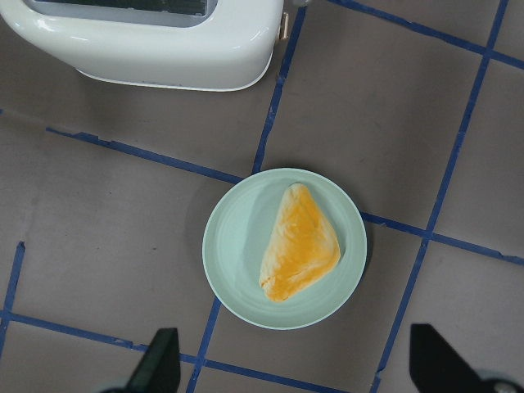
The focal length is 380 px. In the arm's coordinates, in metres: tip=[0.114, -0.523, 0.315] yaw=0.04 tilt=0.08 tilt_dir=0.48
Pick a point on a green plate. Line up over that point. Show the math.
Green plate: at (239, 227)
Going straight down, the gripper lands at: (257, 228)
Offset right in the picture ≈ -0.022 m
Offset up in the picture ≈ 0.003 m
Picture right, in the arm's axes = (cos(yaw), sin(yaw)) = (cos(0.04), sin(0.04)) = (0.999, 0.040)
Picture up, in the arm's axes = (-sin(yaw), cos(yaw)) = (-0.040, 0.999)
Move = offset right × picture right + offset up × picture up = -0.022 × (0.999, 0.040) + 0.003 × (-0.040, 0.999) = (-0.022, 0.002) m
Goal = tip + move = (0.114, -0.523) + (-0.022, 0.002) = (0.092, -0.521) m
Distance to move = √((-0.022)² + 0.002²) = 0.022 m
Already lined up (within 0.02 m)? 0.022 ≥ 0.02, so no
